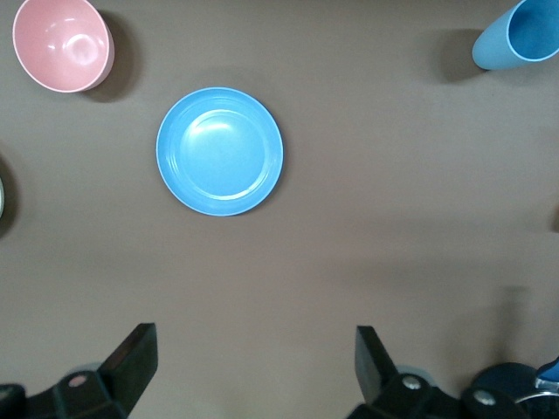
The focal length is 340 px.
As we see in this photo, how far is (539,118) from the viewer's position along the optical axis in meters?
0.53

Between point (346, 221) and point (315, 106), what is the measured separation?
0.633 ft

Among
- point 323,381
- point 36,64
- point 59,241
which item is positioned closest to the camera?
point 36,64

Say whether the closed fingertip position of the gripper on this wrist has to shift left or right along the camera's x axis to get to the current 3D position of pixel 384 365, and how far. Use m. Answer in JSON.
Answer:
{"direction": "right", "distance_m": 0.046}

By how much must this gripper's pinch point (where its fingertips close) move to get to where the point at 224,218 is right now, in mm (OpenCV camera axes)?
(-86, -47, 405)

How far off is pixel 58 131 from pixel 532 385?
0.89 m

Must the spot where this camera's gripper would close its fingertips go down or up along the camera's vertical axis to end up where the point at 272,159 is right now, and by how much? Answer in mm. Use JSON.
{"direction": "up", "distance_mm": 141}

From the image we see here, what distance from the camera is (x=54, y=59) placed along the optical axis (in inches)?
20.03

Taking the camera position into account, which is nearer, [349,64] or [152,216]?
[349,64]

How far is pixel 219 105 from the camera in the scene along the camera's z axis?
20.76 inches

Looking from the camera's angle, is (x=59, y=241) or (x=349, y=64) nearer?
(x=349, y=64)

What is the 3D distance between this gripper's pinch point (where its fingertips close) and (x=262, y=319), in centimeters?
45.8

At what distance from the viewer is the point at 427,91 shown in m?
0.52

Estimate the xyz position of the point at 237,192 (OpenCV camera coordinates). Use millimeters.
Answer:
(-73, -30, 552)

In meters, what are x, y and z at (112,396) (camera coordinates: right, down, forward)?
(-0.056, 0.061, 0.110)

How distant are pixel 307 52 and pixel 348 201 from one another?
24.1 centimetres

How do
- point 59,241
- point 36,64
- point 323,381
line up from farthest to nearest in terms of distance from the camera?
point 323,381
point 59,241
point 36,64

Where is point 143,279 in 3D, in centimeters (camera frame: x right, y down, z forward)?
(-24.3, 12.1, 59.3)

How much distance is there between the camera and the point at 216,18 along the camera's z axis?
1.675 feet

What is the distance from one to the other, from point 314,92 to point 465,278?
0.41 metres

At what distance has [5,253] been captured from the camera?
1.935 ft

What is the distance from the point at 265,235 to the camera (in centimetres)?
57.2

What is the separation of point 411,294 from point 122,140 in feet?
1.81

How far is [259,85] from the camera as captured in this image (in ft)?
1.73

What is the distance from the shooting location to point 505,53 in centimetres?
43.8

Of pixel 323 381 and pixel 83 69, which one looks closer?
pixel 83 69

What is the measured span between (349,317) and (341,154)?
0.932ft
